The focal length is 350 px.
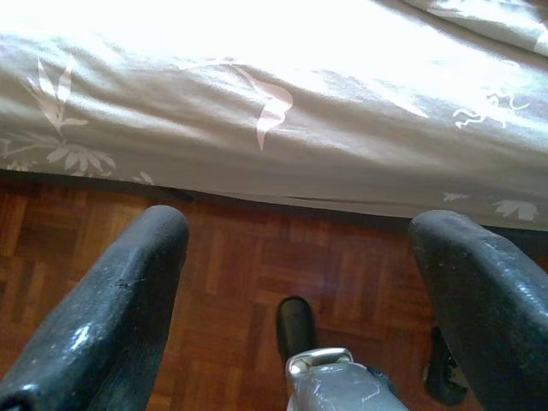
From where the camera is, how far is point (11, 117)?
319mm

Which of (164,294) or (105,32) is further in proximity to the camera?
(105,32)

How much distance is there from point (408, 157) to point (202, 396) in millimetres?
643

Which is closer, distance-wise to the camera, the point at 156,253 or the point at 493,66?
the point at 156,253

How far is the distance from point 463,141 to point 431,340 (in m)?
0.530

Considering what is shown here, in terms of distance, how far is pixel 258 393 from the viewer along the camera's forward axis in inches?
26.71

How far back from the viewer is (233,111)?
27.8 centimetres

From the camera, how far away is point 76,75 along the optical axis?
0.943 feet

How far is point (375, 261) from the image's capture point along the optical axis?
0.686 metres

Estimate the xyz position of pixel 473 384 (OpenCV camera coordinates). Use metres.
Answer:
(0.043, 0.039, 0.074)

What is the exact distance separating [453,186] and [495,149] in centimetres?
4.6

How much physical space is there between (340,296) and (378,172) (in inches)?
17.78

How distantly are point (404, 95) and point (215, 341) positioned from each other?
0.602 m

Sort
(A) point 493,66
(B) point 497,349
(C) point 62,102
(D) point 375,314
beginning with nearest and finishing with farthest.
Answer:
(B) point 497,349
(A) point 493,66
(C) point 62,102
(D) point 375,314

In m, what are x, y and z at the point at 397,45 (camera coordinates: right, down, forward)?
(0.090, -0.119, 0.257)

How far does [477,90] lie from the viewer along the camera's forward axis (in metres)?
0.250

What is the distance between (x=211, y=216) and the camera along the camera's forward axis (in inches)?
28.49

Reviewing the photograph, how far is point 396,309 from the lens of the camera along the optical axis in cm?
67.3

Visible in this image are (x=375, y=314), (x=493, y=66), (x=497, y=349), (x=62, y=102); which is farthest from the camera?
(x=375, y=314)

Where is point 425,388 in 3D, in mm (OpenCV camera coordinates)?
(282, 349, 647)

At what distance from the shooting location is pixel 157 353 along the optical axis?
0.076 meters

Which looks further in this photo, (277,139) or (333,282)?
(333,282)
